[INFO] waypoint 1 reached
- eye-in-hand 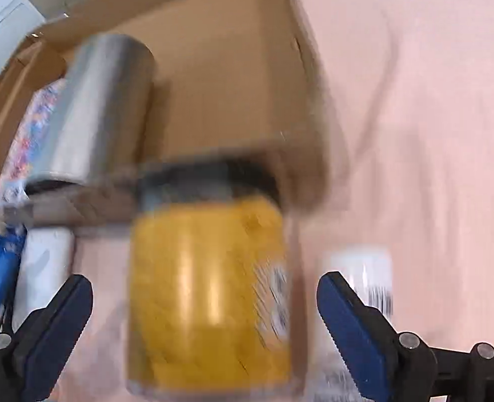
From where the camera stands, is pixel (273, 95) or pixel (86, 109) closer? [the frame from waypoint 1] pixel (86, 109)
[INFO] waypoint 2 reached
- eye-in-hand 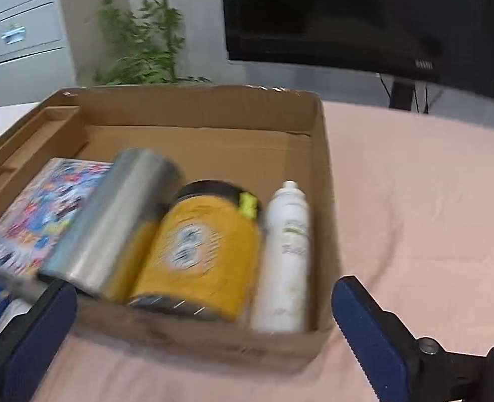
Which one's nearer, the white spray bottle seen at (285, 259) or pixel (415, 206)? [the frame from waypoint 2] the white spray bottle seen at (285, 259)
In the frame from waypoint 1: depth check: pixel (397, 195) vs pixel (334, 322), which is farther pixel (397, 195)
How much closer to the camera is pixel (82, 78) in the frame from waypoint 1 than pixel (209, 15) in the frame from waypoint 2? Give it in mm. 716 millimetres
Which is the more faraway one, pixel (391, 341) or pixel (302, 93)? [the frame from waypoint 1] pixel (302, 93)
